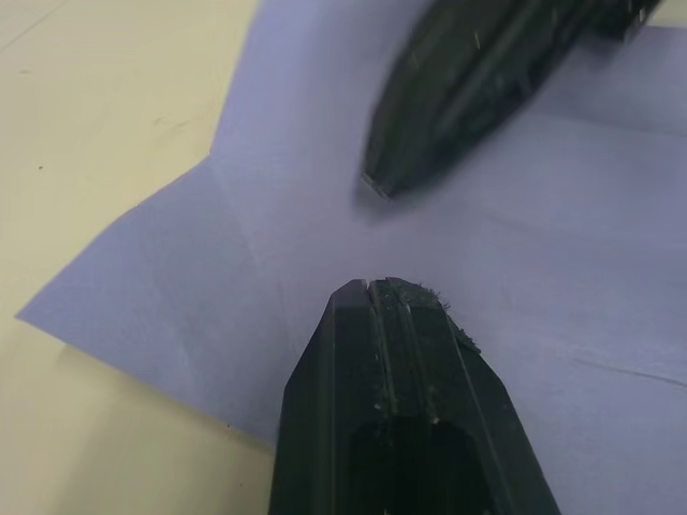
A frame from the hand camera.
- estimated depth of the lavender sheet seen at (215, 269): 97 millimeters.
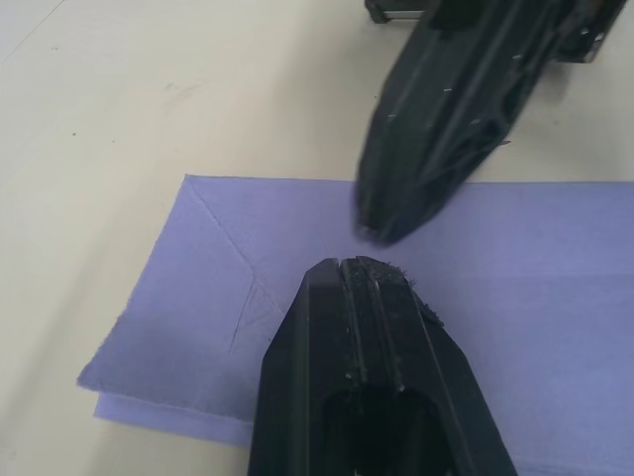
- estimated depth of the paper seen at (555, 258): 91 millimeters.
